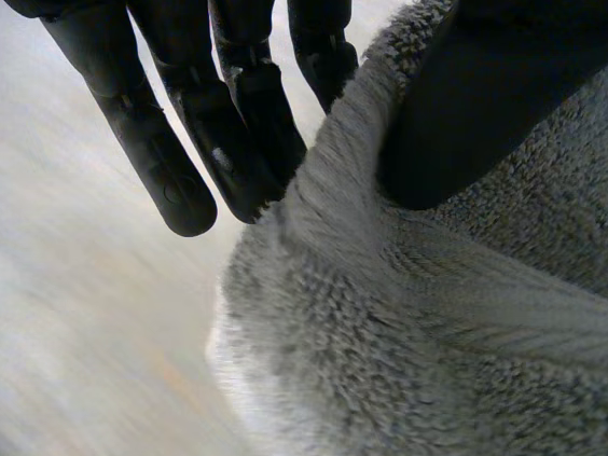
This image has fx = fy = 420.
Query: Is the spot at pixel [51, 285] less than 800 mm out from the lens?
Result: Yes
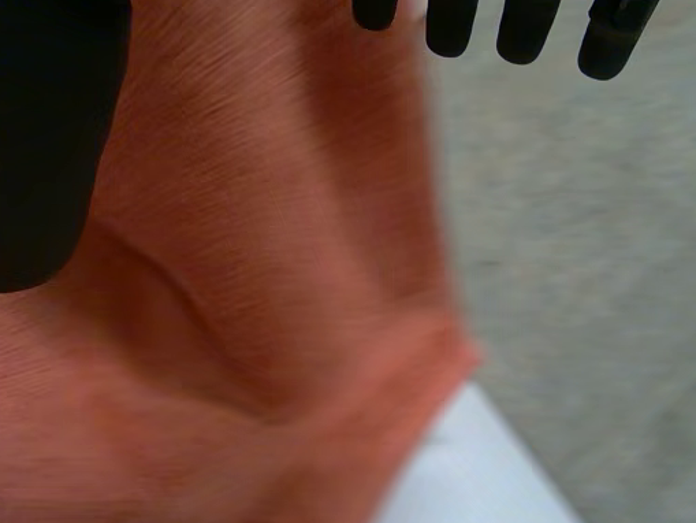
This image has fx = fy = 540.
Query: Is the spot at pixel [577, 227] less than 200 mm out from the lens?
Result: No
